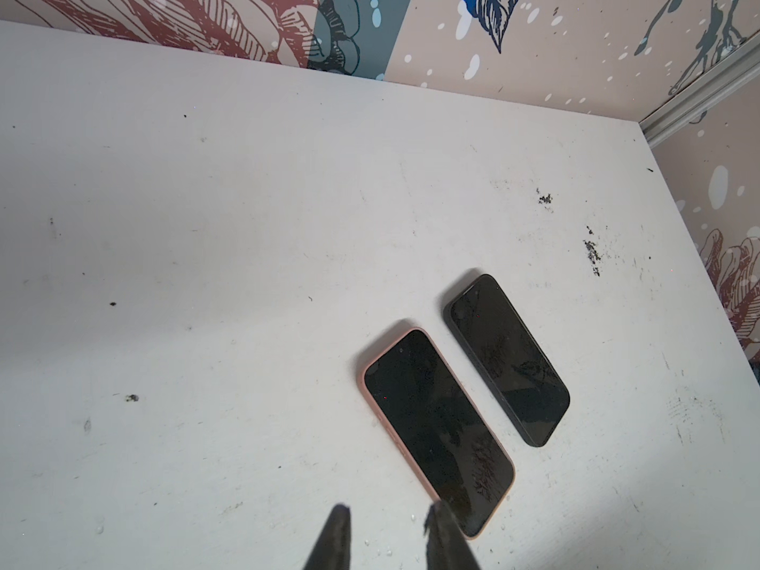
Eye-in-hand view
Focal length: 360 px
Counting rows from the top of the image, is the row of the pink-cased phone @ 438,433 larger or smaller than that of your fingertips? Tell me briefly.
The row number is smaller for the pink-cased phone @ 438,433.
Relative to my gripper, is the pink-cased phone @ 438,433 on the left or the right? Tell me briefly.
Pretty sure it's right.
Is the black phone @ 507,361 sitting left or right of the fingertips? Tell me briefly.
Going by the photo, right.
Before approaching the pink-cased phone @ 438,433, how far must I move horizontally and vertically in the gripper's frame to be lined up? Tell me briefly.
You'd move 0.042m to the right and 0.119m down.
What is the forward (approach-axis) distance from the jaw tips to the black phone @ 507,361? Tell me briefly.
0.220m in the pointing direction.
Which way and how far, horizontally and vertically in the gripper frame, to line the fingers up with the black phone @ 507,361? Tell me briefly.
Shift 0.115m to the right and 0.102m down.
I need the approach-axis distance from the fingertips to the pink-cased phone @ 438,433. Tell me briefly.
The pink-cased phone @ 438,433 is 0.152m ahead.
